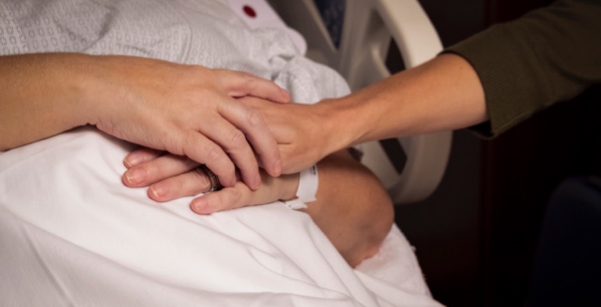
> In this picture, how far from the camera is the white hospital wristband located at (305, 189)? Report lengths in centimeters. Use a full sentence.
The white hospital wristband located at (305, 189) has a depth from the camera of 103.9 centimeters.
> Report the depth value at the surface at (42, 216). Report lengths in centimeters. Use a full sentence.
From the lens, the surface at (42, 216) is about 83.1 centimeters away.
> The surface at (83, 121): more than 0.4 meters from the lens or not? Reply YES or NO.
YES
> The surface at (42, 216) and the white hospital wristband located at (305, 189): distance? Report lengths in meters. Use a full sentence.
Taking depth into account, the surface at (42, 216) and the white hospital wristband located at (305, 189) are 0.293 meters apart.
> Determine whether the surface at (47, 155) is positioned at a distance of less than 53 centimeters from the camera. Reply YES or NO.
NO
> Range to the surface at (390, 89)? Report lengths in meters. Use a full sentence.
The surface at (390, 89) sits 1.090 meters from the camera.
